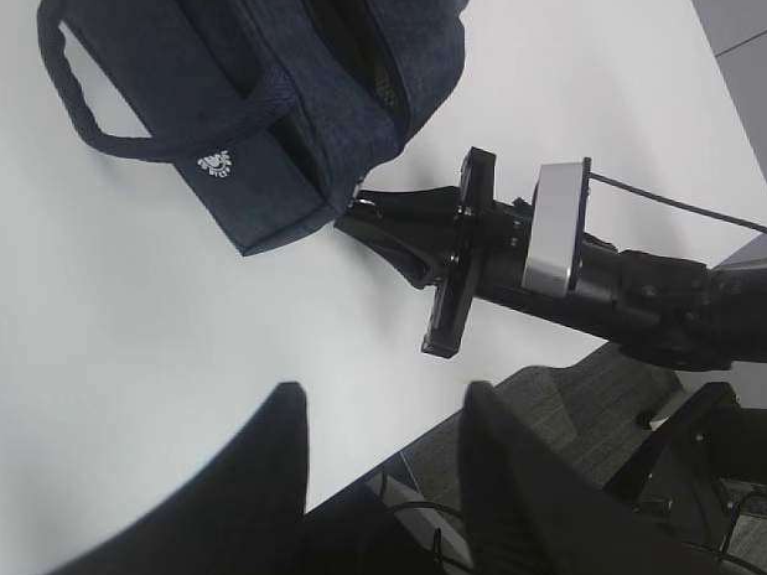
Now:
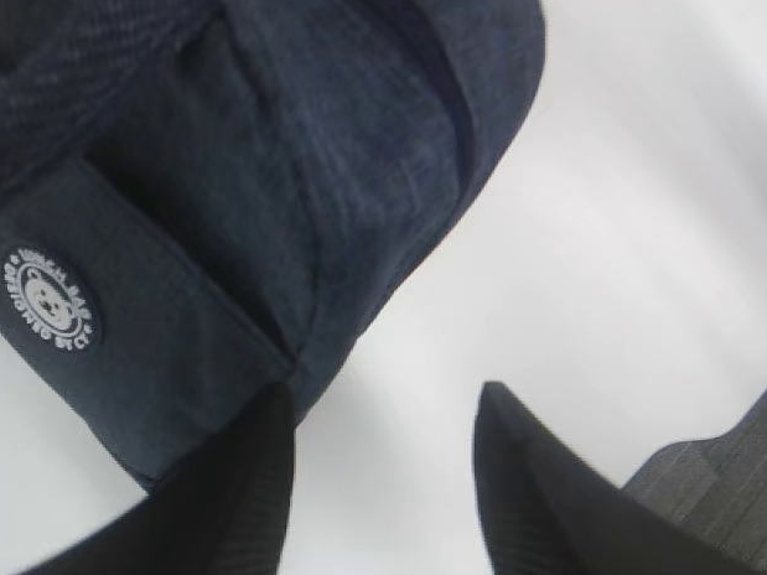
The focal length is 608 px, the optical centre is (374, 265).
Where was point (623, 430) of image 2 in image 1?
[505, 349]
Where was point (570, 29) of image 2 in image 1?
[528, 77]
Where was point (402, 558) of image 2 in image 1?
[361, 396]
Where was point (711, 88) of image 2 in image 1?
[614, 135]
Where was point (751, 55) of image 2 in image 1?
[648, 115]
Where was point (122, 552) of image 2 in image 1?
on the gripper
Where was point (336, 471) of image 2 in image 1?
[331, 340]
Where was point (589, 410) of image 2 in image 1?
[487, 333]
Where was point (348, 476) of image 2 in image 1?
[338, 344]
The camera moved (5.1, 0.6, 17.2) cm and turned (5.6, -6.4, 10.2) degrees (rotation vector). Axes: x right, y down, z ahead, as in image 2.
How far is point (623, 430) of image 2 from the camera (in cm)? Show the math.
Same point in image 1: (505, 349)
Lens distortion: small
Without the rotation = (505, 349) rotated by (-5.6, 6.4, -10.2) degrees = (600, 382)
Parallax in y = 382 − 430 = -48 px
Pixels from centre = 382 − 265 = 117 px
Depth = (focal length × move down − pixels from centre × move ahead) ÷ parallax = (608 × 0.6 − 117 × 17.2) ÷ (-48) = (364.8 − 2012.4) ÷ (-48) = -1647.6 ÷ (-48) = 34.3 cm
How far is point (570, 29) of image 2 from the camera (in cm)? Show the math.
Same point in image 1: (528, 77)
Lens distortion: small
Without the rotation = (528, 77) rotated by (-5.6, 6.4, -10.2) degrees = (566, 105)
Parallax in y = 105 − 29 = 76 px
Pixels from centre = 105 − 265 = -160 px
Depth = (focal length × move down − pixels from centre × move ahead) ÷ parallax = (608 × 0.6 − (-160) × 17.2) ÷ 76 = (364.8 − (-2752)) ÷ 76 = 3116.8 ÷ 76 = 41.0 cm
